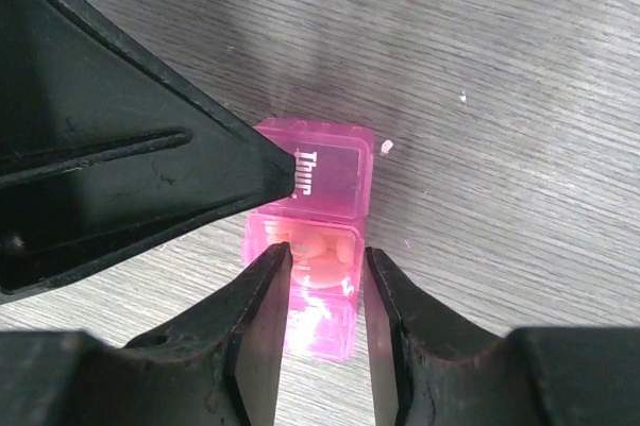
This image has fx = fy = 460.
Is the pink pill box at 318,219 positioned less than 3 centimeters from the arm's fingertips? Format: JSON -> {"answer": true}
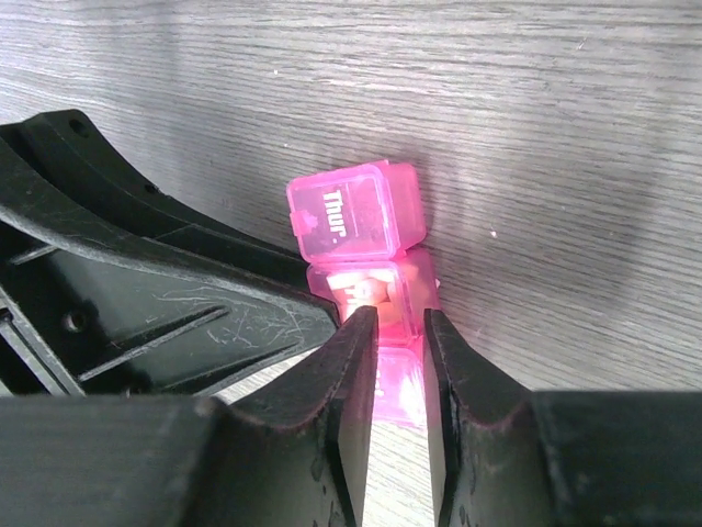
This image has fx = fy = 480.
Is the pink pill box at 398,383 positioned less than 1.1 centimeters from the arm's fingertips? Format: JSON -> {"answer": false}
